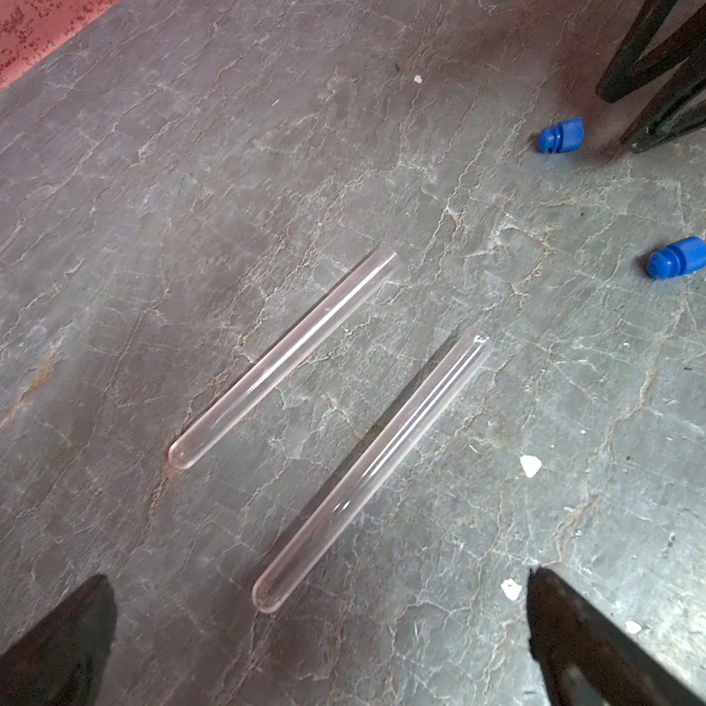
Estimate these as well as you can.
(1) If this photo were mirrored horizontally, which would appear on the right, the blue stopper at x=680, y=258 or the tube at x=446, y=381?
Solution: the tube
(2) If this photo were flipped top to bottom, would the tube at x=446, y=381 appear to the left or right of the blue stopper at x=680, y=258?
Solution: left
